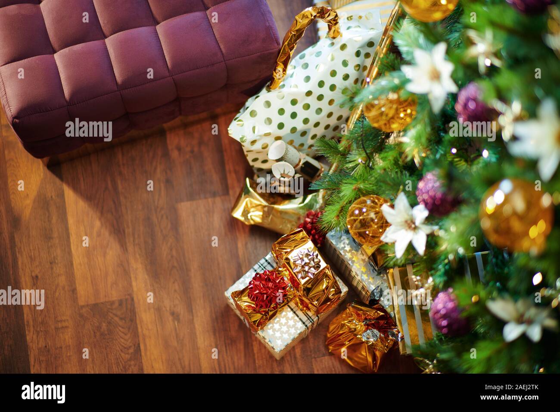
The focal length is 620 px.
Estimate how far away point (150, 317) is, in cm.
150.3
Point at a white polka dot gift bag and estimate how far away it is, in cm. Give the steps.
Pixel: (307, 85)
Edges: (248, 160), (372, 10)
Size in the image = sqrt((372 - 248)^2 + (160 - 10)^2) = 195 px
Actual size: about 44.0 cm
Depth = focal length * actual size / size in the image = 620 * 44.0 / 195 = 139.9 cm
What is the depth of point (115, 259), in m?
1.527
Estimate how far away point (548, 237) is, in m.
0.833
